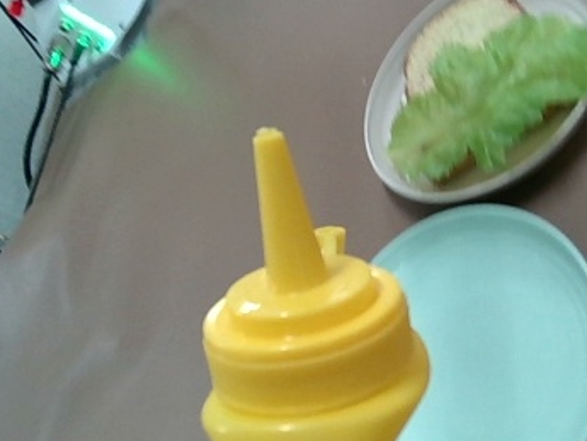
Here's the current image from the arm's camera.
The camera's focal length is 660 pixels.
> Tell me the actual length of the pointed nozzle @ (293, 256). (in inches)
1.1
